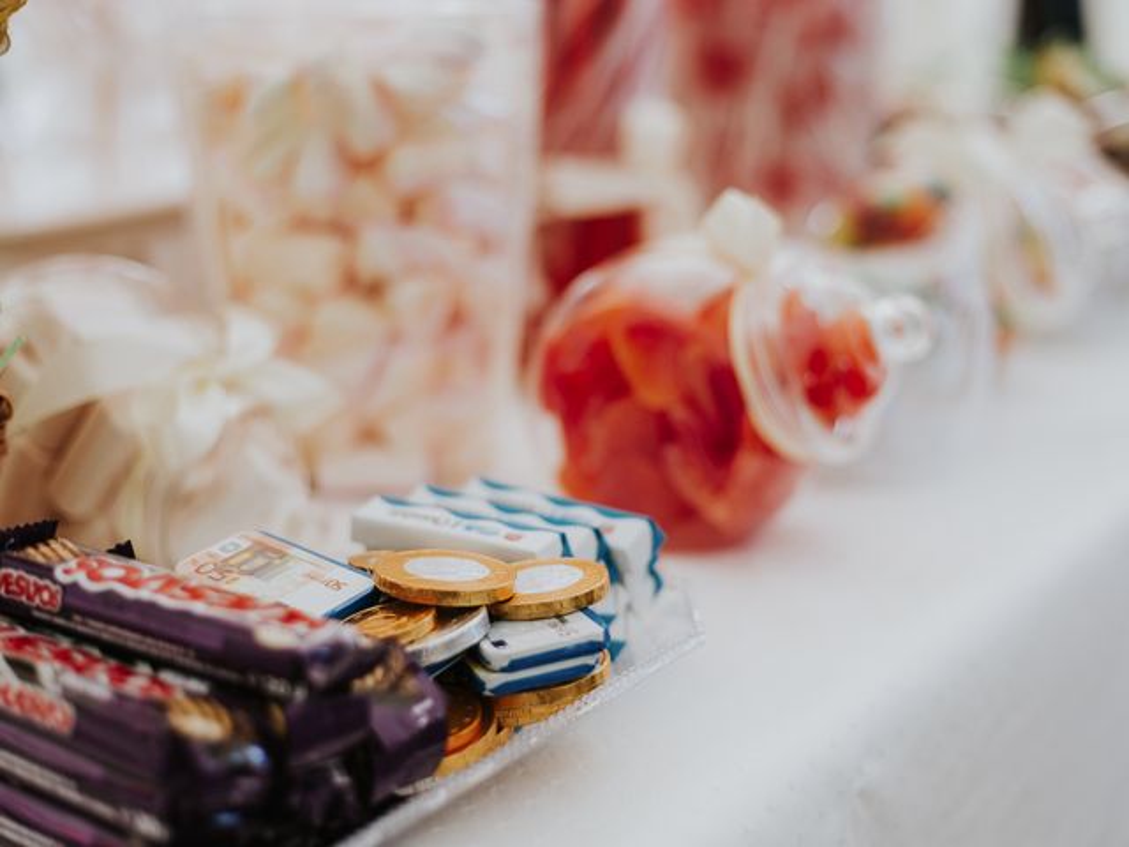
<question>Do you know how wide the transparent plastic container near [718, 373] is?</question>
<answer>Approximately 107 mm.</answer>
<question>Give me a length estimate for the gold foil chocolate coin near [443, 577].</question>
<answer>Approximately 40 mm.</answer>
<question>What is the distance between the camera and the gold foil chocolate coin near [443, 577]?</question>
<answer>Approximately 566 mm.</answer>
